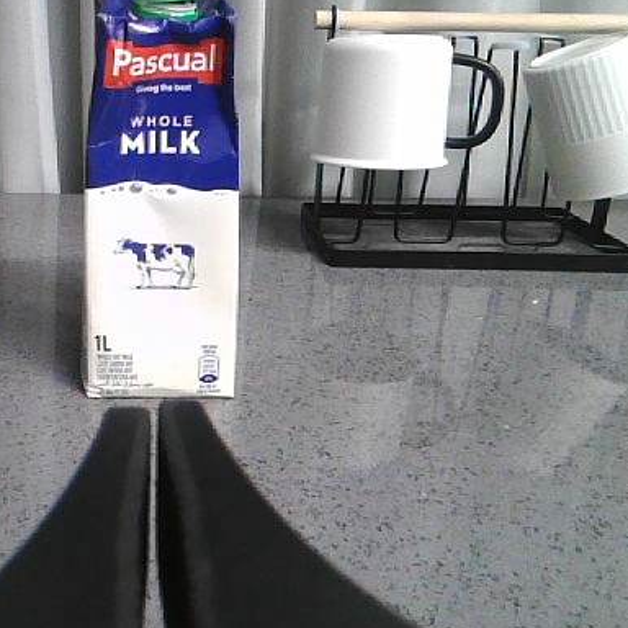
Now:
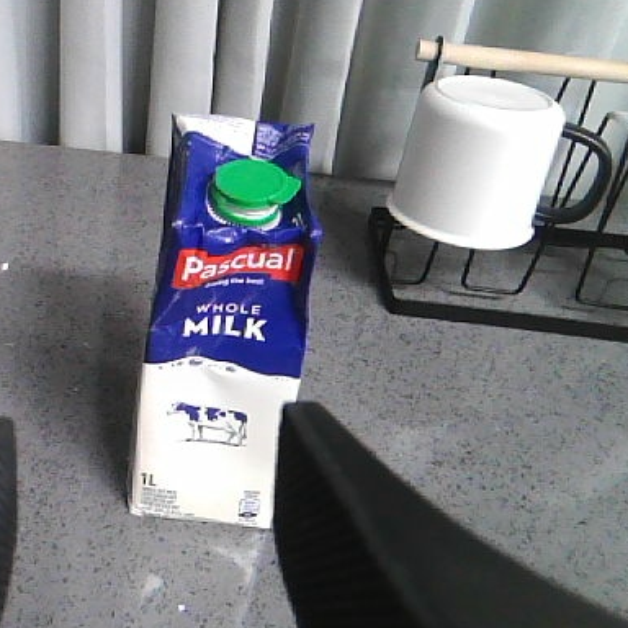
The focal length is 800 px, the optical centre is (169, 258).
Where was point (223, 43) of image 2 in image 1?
hidden
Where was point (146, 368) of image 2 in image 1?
[88, 195]
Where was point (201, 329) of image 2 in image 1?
[138, 146]
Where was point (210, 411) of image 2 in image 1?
[156, 248]
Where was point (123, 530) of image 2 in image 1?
[81, 408]
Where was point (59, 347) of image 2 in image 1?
[5, 302]
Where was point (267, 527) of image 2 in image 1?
[231, 394]
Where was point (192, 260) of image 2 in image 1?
[120, 52]
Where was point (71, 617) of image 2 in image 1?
[29, 467]
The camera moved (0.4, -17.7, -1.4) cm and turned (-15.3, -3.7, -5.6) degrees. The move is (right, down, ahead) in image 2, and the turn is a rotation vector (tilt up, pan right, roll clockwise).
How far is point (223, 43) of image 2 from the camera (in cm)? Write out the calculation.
Match in image 1: hidden, so can't triangulate
Depth ≈ 69.6 cm
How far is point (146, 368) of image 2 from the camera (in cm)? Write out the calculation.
Match in image 1: (88, 195)
Lens distortion: small
With the camera's turn undone = (88, 195) rotated by (15.3, 3.7, 5.6) degrees = (155, -35)
Parallax in y = -35 − 368 = -403 px
Pixels from centre = -35 − 258 = -293 px
Depth = (focal length × move down − pixels from centre × move ahead) / parallax = (800 × (-17.7) − (-293) × (-1.4)) / (-403) = (-14160 − 410.2) / (-403) = -14570.2 / (-403) = 36.2 cm
